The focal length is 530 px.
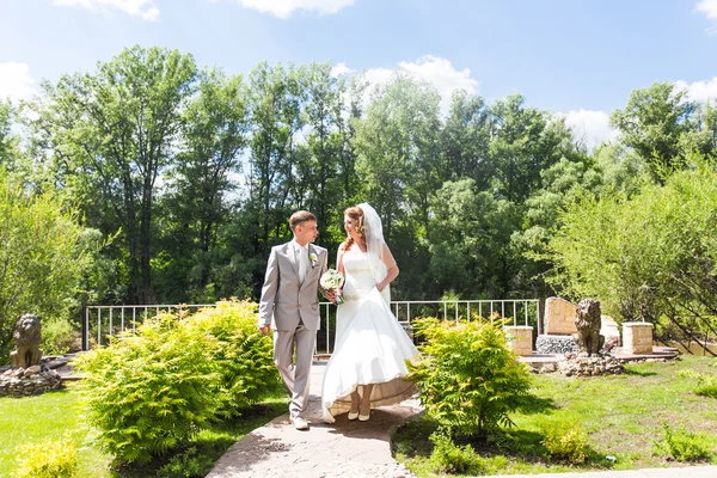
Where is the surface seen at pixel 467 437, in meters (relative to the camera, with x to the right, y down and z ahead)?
(0.98, 1.79, 4.76)

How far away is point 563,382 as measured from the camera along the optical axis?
23.3 feet

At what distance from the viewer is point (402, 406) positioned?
18.8 feet

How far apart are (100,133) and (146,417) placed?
24602 millimetres

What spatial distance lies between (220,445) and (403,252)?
21.8 meters

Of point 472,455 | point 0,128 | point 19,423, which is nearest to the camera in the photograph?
point 472,455

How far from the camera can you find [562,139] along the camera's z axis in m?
28.8

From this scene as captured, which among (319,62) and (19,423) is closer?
(19,423)

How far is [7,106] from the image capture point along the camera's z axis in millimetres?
25062

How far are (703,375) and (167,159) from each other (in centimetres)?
2460

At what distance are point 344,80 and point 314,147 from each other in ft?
14.6

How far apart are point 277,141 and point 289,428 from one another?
23537 mm

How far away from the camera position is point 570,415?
5535mm

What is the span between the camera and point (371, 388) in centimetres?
500

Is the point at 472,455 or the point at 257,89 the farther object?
the point at 257,89

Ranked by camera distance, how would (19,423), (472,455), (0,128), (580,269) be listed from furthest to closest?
(0,128) → (580,269) → (19,423) → (472,455)

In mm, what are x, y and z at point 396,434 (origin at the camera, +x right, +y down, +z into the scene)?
(349, 1813, 4914)

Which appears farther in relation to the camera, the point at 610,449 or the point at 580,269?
the point at 580,269

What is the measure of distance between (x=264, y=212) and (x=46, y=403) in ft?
65.3

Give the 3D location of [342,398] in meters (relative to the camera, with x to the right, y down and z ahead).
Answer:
(-0.15, 1.52, 5.04)

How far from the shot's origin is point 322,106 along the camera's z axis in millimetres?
28078

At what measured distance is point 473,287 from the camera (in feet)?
80.9

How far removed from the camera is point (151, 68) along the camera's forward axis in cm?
2639
